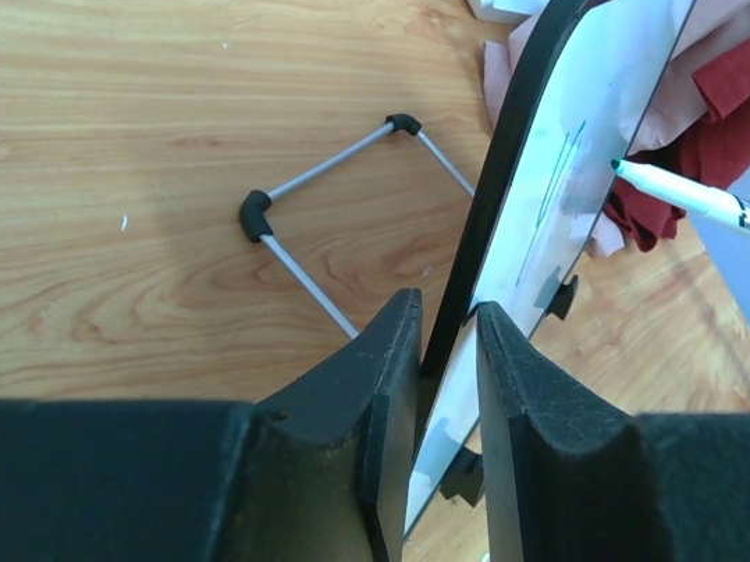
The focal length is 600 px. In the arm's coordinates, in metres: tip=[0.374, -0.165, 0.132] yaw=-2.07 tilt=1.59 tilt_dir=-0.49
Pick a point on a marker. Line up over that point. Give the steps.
Marker: at (699, 199)
Spot straight below the gripper: (447, 309)
Error right in the image ~ 0.053 m
Error up in the image ~ 0.038 m
Image right, in the arm's axes = (cos(yaw), sin(yaw)) = (cos(-2.07), sin(-2.07)) = (-0.479, -0.878)
Image up, in the arm's axes = (-sin(yaw), cos(yaw)) = (0.878, -0.479)
Move = error right * image right + error up * image up = 0.053 * (-0.479, -0.878) + 0.038 * (0.878, -0.479) = (0.008, -0.065) m
Goal = tip + move = (0.374, -0.165) + (0.008, -0.065) = (0.382, -0.230) m
Distance to move = sqrt(0.008**2 + (-0.065)**2) = 0.065 m
Lined up before moving (within 0.02 m)? 0.065 >= 0.02, so no
